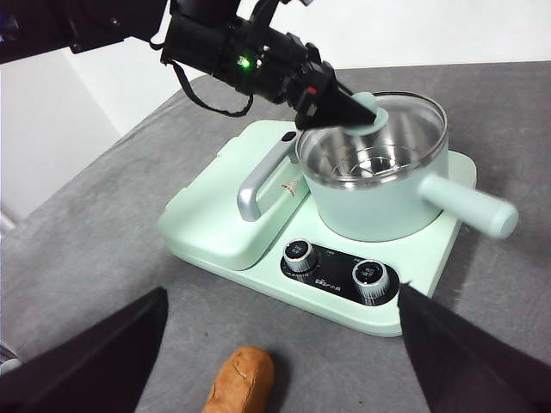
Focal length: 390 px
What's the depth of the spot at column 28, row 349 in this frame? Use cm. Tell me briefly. Roughly 55.4 centimetres from the viewpoint.
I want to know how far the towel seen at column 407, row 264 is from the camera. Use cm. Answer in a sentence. I can't find the towel in this picture.
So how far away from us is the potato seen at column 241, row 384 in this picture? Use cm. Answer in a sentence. The potato seen at column 241, row 384 sits about 36.4 centimetres away.
